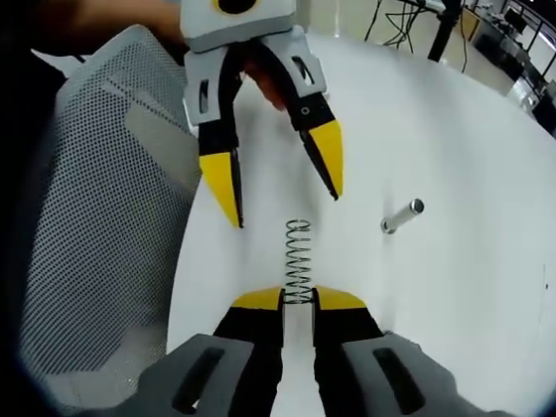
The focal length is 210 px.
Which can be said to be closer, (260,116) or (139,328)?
(139,328)

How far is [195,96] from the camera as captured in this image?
11.8 cm

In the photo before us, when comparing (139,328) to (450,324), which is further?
(139,328)

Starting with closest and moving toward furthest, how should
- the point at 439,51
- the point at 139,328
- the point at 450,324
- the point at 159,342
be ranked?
the point at 450,324 → the point at 139,328 → the point at 159,342 → the point at 439,51

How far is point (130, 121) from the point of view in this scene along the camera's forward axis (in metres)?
0.160

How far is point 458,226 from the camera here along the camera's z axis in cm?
17.3

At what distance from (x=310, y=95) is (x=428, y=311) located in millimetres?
218

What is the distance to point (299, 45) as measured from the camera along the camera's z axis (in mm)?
116

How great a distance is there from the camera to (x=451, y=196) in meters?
0.187

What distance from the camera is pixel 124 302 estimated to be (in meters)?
0.158

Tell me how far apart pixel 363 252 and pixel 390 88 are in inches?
10.11

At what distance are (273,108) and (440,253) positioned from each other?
0.262m

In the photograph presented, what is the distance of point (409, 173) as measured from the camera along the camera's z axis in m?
0.201

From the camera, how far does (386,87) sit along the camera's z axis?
0.255 metres

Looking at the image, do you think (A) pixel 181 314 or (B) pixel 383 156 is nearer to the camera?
(A) pixel 181 314

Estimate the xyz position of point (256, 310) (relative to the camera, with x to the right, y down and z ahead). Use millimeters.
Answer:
(-10, 45, 85)

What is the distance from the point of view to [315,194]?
20.3 cm

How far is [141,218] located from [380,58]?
46.2cm

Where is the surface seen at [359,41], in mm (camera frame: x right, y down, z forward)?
(169, -354, 315)

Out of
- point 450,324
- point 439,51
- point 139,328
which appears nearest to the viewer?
point 450,324

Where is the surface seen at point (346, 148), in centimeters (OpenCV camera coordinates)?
(7.5, -6.7, 21.9)

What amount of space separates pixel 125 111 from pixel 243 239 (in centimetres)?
17.6

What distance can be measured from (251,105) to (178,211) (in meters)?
0.167
